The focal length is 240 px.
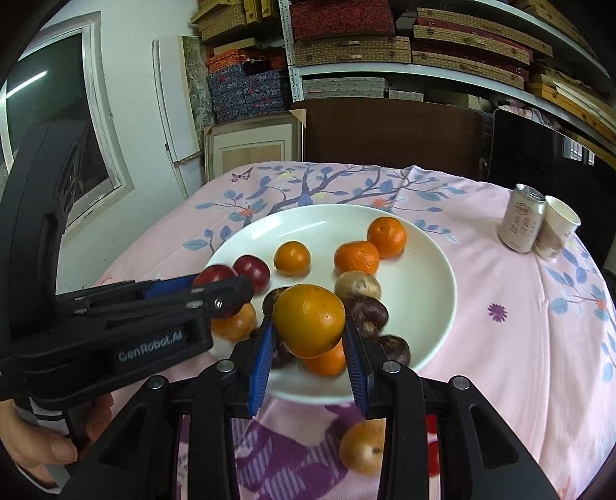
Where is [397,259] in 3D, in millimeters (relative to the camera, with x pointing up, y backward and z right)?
(4, -262, 102)

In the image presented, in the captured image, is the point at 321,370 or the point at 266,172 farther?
the point at 266,172

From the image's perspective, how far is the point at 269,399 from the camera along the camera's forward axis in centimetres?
16.5

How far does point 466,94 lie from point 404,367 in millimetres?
1181

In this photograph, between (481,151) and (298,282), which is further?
(481,151)

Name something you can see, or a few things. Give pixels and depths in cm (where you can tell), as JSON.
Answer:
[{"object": "yellow-orange fruit", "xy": [309, 319], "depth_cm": 10.6}, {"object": "paper cup", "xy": [556, 229]}, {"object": "can", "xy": [522, 219]}]

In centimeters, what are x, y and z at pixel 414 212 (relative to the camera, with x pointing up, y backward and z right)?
(8.0, -34.4, 16.6)

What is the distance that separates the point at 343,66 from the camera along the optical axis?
2.567 ft

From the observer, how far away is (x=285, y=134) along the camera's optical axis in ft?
3.377

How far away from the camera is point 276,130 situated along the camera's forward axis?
103.5cm

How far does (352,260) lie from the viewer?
223 millimetres

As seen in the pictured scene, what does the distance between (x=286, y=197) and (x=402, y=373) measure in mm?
384

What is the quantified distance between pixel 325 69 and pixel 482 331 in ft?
3.769

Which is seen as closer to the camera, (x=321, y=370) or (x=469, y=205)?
(x=321, y=370)

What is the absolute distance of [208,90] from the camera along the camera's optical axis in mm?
1117

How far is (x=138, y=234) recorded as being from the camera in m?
1.032

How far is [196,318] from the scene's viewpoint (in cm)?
7.7

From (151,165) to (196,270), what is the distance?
1.137m
